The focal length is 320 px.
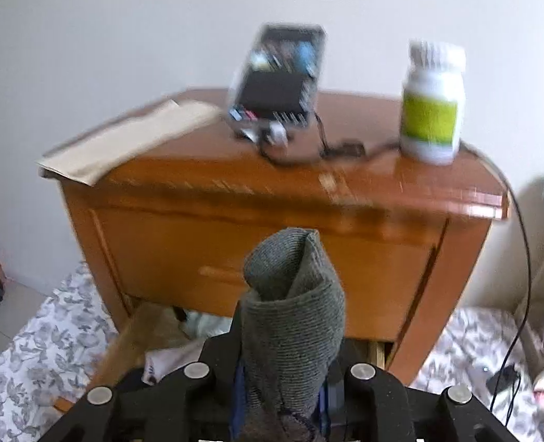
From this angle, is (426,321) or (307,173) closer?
(307,173)

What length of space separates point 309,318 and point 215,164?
209 mm

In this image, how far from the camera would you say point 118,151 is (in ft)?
0.93

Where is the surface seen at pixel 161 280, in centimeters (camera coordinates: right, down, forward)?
(-14.3, 7.7, 39.1)

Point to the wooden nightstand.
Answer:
[280,223]

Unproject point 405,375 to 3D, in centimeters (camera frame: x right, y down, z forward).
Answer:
(18.6, 21.5, 37.9)

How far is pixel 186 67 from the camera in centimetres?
61.8

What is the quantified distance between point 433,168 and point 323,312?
0.736ft

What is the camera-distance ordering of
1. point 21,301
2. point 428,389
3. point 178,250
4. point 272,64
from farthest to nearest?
point 21,301, point 428,389, point 178,250, point 272,64

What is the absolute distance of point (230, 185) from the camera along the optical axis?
255 millimetres

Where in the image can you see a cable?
[348, 150]

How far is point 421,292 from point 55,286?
5.020 feet

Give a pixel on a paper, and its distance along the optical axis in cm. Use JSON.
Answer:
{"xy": [129, 140], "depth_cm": 31.2}

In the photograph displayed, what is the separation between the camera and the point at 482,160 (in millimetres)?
261

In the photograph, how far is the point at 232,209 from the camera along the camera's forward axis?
0.30 m

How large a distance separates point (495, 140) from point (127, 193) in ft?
2.21

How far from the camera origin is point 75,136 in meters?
0.78

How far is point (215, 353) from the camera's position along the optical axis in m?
0.08

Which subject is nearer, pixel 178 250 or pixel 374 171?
pixel 374 171

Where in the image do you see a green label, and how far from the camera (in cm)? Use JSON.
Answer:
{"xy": [432, 103], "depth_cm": 23.1}

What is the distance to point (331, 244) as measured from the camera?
303mm
